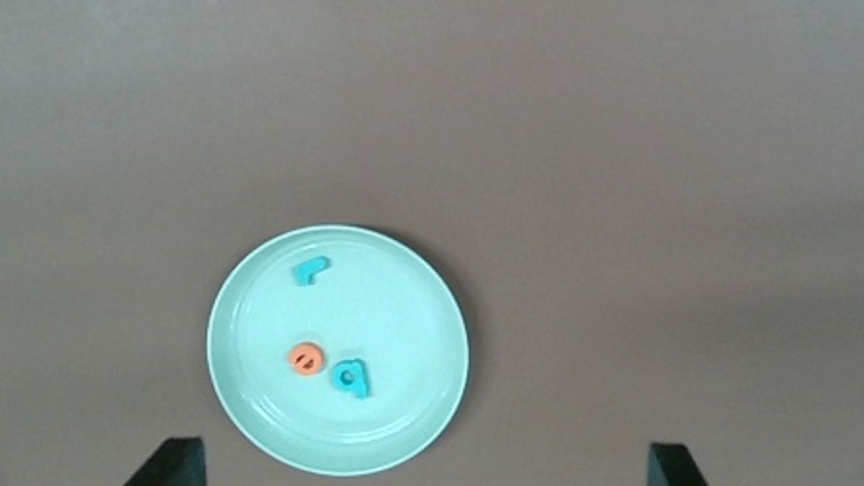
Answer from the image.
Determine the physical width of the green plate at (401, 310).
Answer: 20.0 cm.
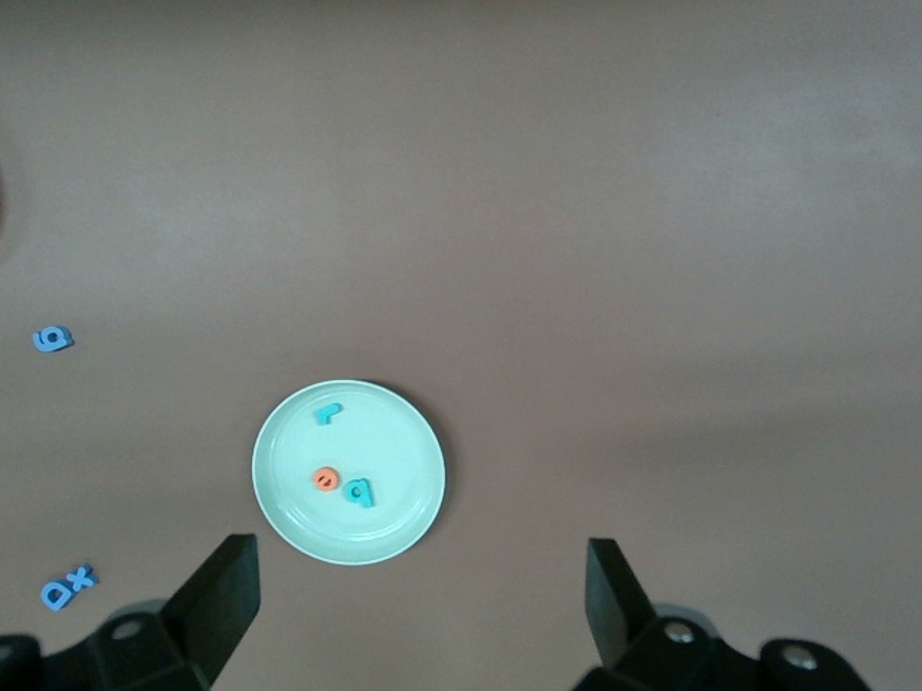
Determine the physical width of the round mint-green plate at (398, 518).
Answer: 19.9 cm.
